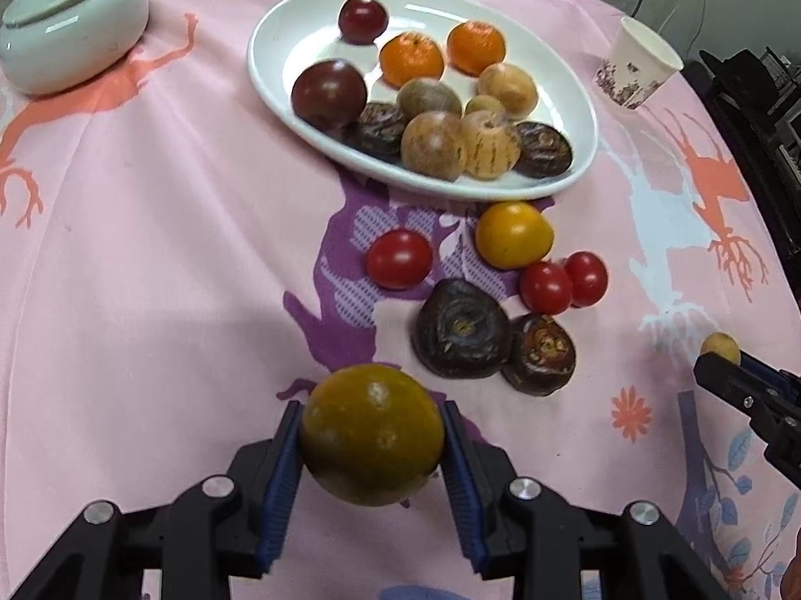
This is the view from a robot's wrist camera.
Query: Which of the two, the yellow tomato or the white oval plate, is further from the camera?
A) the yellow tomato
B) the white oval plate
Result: B
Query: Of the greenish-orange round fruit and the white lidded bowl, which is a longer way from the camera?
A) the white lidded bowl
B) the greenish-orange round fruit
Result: A
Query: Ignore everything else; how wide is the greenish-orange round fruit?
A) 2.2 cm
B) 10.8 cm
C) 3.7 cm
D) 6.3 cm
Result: C
